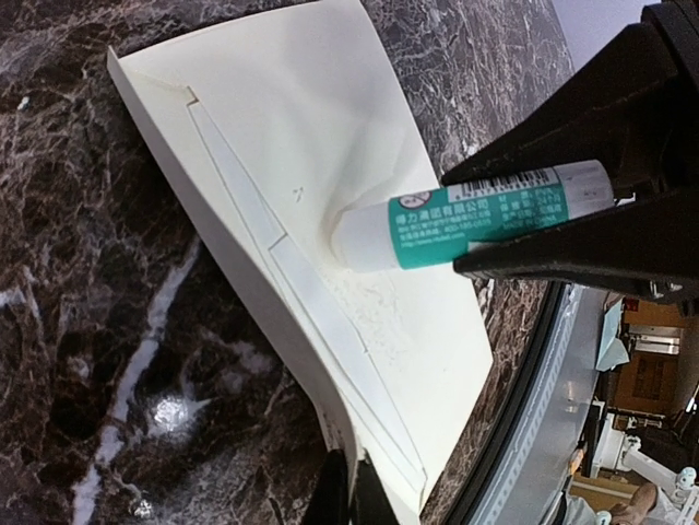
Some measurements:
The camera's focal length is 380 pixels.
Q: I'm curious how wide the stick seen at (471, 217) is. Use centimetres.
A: roughly 1.7 centimetres
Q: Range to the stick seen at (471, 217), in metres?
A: roughly 0.097 metres
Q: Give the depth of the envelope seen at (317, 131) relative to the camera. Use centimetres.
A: roughly 11.9 centimetres
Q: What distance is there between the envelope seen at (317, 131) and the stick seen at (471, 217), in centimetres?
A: roughly 5.8 centimetres
